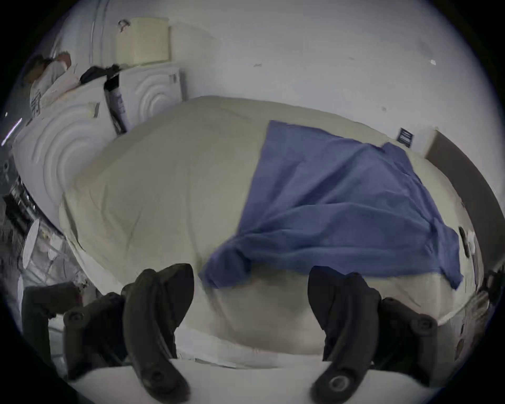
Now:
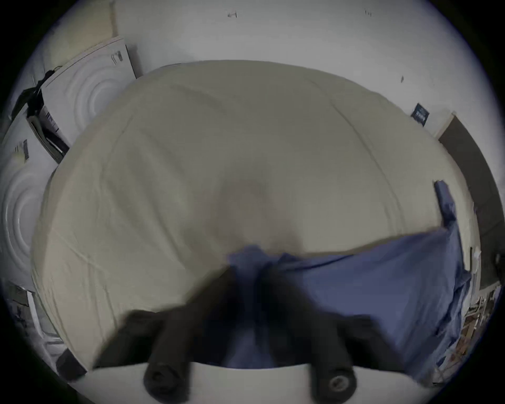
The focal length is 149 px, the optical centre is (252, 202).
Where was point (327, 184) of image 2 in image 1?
[301, 144]
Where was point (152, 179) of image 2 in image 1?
[227, 136]
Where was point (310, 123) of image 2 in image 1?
[298, 130]
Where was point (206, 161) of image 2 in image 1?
[252, 134]
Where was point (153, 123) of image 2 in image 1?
[221, 122]
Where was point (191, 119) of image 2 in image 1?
[243, 123]
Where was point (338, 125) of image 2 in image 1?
[314, 132]
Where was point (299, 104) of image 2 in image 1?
[295, 124]
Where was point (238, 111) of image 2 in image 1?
[264, 123]
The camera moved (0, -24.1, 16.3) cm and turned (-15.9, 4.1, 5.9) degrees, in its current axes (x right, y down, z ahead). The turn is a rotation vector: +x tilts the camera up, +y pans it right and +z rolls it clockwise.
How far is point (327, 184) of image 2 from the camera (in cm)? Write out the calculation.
Match in image 1: (301, 144)
Lens distortion: too large to triangulate
Depth by eye: about 15.2 cm
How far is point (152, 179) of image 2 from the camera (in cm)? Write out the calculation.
Match in image 1: (227, 136)
Lens distortion: too large to triangulate
Depth by eye: about 14.7 cm
